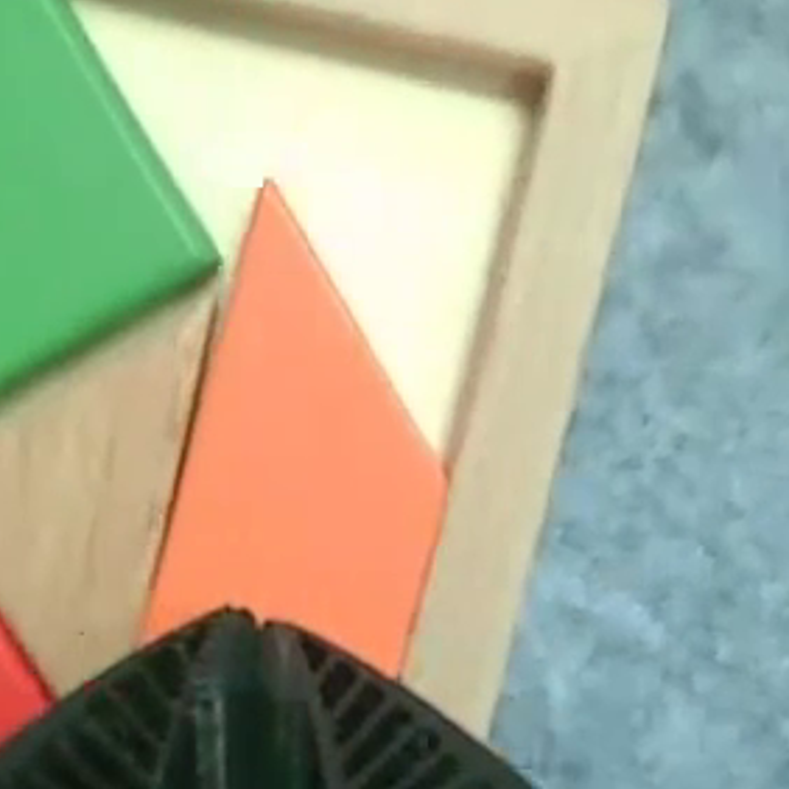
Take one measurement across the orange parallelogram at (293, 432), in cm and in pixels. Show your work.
True span ≈ 2.4 cm
Edge pixels: (199, 408), (440, 470)
Apparent span = √((440 - 199)² + (470 - 408)²) = 249 px
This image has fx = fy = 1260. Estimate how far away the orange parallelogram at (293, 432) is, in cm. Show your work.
Distance = focal length · true span / apparent span = 1260 · 2.4 / 249 = 12.1 cm
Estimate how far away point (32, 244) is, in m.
0.120
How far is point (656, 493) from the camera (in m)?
0.131
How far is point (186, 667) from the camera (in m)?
0.111
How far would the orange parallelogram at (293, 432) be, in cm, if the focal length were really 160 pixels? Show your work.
Distance = focal length · true span / apparent span = 160 · 2.4 / 249 = 1.5 cm
